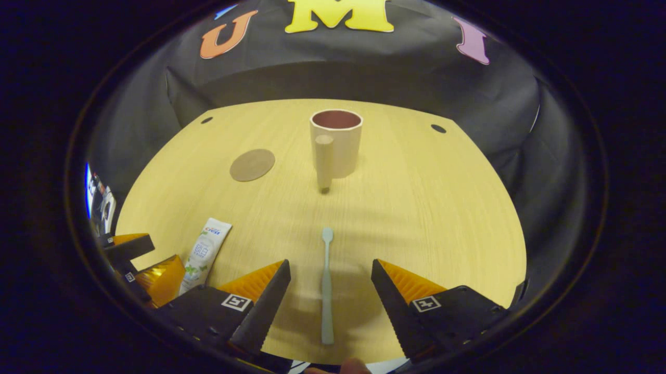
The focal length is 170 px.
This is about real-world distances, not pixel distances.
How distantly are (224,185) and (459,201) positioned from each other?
42.2 cm

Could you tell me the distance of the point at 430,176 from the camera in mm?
279

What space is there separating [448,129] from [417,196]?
15.75 inches

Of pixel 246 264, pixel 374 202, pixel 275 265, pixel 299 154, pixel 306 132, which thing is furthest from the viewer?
pixel 306 132

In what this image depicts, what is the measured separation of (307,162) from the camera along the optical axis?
29.4cm

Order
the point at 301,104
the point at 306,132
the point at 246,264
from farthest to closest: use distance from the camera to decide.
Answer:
the point at 301,104 → the point at 306,132 → the point at 246,264

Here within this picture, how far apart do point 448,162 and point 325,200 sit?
29.6cm

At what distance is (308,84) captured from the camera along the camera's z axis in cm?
45.6

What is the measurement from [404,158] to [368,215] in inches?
6.66

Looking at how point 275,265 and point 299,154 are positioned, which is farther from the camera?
point 299,154

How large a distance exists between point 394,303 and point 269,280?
89 mm

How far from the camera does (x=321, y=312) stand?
0.501ft

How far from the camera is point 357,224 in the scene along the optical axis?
222 mm

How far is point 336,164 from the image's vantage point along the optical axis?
0.818 feet

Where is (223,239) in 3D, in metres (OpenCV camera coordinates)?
(-0.151, 0.058, 0.202)

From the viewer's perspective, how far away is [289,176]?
27.3cm

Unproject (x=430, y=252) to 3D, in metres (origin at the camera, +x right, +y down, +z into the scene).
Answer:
(0.133, 0.075, 0.194)

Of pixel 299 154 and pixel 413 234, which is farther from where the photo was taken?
pixel 299 154

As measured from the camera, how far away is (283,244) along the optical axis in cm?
20.3

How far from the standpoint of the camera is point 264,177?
0.272 m

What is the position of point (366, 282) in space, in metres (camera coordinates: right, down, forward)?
(0.041, 0.104, 0.175)

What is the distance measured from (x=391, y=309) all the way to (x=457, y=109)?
74.5 cm

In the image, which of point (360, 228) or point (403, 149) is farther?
point (403, 149)
